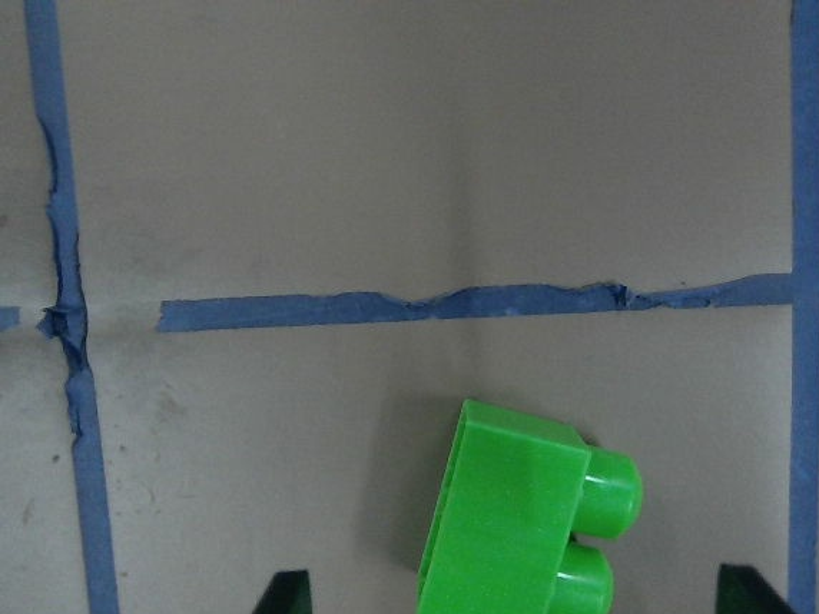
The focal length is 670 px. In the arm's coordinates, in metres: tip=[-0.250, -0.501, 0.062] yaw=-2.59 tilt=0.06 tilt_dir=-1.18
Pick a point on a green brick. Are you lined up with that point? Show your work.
Green brick: pixel (521, 537)
Spot straight below the gripper: (501, 539)
Offset right in the picture ~ 0.006 m
Offset up in the picture ~ 0.000 m
Picture right, in the arm's axes = (cos(yaw), sin(yaw)) = (cos(-2.59), sin(-2.59)) = (-0.852, -0.524)
Picture up, in the arm's axes = (-sin(yaw), cos(yaw)) = (0.524, -0.852)
Move = offset right * picture right + offset up * picture up = 0.006 * (-0.852, -0.524) + 0.000 * (0.524, -0.852) = (-0.005, -0.003) m
Goal = tip + move = (-0.250, -0.501) + (-0.005, -0.003) = (-0.255, -0.504) m
Distance to move = sqrt((-0.005)**2 + (-0.003)**2) = 0.006 m
Lined up (within 0.02 m)? 0.006 < 0.02, so yes
